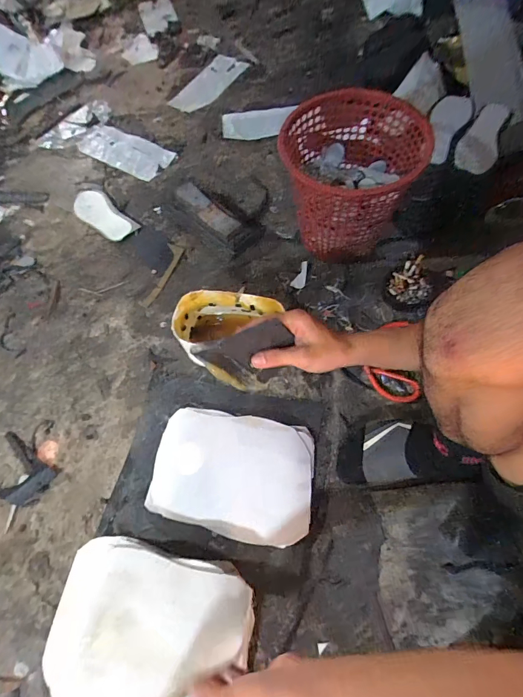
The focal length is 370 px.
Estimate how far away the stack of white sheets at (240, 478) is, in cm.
63.2
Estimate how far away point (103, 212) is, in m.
0.932
